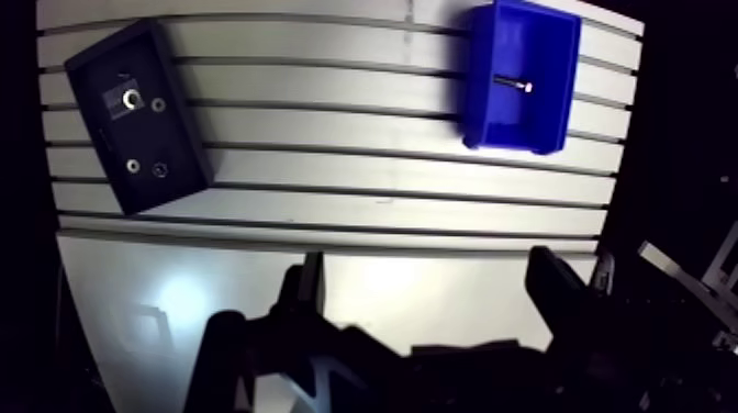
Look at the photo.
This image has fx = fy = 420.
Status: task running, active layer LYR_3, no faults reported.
Measure how far the blue bin located at (517, 122) and the black tray located at (181, 133) are from each other. A rough figure will do. Don't use digits.
Answer: Forty centimetres.
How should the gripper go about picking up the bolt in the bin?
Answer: Come straight down with the fingers either side of its shaft, keeping clear of the bin walls, and close gently.
Work out how far the blue bin located at (517, 122) is from the camera's viewpoint. A rough figure will do. Don't use digits.
Answer: Forty-seven centimetres.
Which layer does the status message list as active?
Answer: The active layer is LYR_3.
What is the depth value of the dark bolt located at (512, 82)? A rough figure will do. Don't use digits.
Answer: Forty-five centimetres.
I need to know if the spot at pixel (295, 209) is closer than 120 centimetres to the camera. (Y/N)
Answer: Y.
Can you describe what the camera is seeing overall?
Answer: A pale, slatted work surface with a smooth section nearer the camera is lit against dark surroundings. A dark tray with a few small pieces of hardware sits on the left, and a blue bin holding a bolt sits on the right. The dark silhouette of the gripper fills much of the bottom edge.
